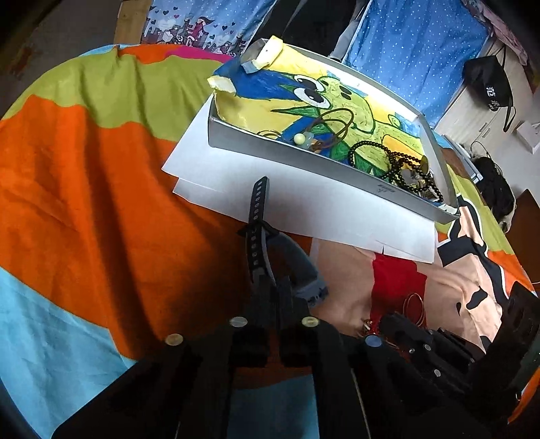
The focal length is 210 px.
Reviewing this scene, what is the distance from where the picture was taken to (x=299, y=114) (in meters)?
0.223

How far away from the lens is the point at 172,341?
6.5 cm

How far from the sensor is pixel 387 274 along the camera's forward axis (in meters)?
0.207

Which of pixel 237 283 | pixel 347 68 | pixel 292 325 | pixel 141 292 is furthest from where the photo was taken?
pixel 347 68

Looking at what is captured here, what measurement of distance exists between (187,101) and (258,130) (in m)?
0.105

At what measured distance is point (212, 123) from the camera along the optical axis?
0.498ft

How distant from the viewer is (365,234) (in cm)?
20.5

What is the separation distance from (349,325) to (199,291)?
0.461ft

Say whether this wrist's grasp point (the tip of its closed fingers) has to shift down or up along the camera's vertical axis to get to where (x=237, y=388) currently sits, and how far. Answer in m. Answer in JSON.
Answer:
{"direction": "down", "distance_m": 0.055}

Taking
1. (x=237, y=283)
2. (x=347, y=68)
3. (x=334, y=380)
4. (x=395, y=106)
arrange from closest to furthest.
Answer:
(x=334, y=380) → (x=237, y=283) → (x=347, y=68) → (x=395, y=106)

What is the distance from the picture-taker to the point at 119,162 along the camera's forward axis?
13.7 cm

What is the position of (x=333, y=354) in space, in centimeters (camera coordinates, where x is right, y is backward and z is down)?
(2.2, -6.1, 4.4)

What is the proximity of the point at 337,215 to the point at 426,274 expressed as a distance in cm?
17.9

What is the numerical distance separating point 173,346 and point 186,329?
4.2 cm

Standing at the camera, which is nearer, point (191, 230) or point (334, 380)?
point (334, 380)

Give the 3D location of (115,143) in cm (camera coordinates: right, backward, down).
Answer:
(-14.7, -14.3, -8.0)

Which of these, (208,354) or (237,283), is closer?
(208,354)

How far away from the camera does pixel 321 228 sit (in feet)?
0.621

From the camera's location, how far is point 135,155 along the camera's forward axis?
5.69 inches

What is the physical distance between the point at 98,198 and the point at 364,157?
0.909ft

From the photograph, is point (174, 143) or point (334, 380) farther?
point (174, 143)

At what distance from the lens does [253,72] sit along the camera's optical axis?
0.232 metres

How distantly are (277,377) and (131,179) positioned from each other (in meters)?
0.175

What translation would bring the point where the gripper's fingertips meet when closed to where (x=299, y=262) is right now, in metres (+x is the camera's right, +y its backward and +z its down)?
(0.019, -0.006, -0.012)

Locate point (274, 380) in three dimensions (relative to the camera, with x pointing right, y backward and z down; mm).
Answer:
(2, -100, 92)

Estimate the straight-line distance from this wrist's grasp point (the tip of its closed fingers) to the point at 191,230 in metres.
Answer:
0.063

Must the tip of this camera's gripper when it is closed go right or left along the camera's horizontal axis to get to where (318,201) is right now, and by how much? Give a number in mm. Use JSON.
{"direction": "right", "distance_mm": 45}
